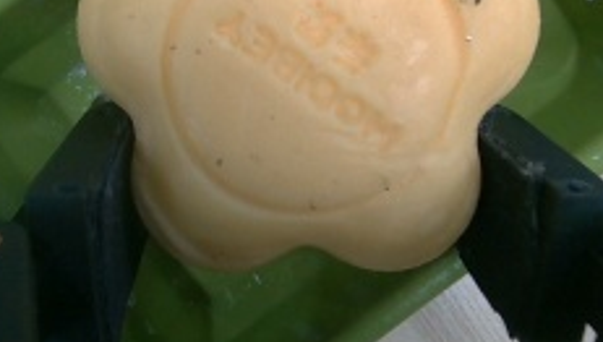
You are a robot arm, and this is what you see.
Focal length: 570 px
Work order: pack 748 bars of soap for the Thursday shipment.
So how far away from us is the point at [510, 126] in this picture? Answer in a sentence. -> From the look of it, the point at [510, 126] is 8.6 centimetres from the camera.
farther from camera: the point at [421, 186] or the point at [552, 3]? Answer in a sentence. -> Of the point at [421, 186] and the point at [552, 3], the more distant from the viewpoint is the point at [552, 3].
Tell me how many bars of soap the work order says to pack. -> The work order says to pack 748 bars of soap.
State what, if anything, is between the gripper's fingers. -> The gripper's dark fingers are on either side of a pale orange bar that looks like soap, apparently holding it.
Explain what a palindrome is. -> A palindrome is a word or phrase that reads the same forwards and backwards, such as "level".
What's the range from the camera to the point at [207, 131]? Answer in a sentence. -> The point at [207, 131] has a depth from the camera of 7.0 centimetres.
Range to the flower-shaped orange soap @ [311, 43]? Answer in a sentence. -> Measured from the camera, the flower-shaped orange soap @ [311, 43] is 6.6 centimetres away.
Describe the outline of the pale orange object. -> Flower-like, with rounded lobes
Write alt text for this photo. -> A pale orange, flower-shaped bar with embossed lettering sits between two dark gripper fingers above a green surface.
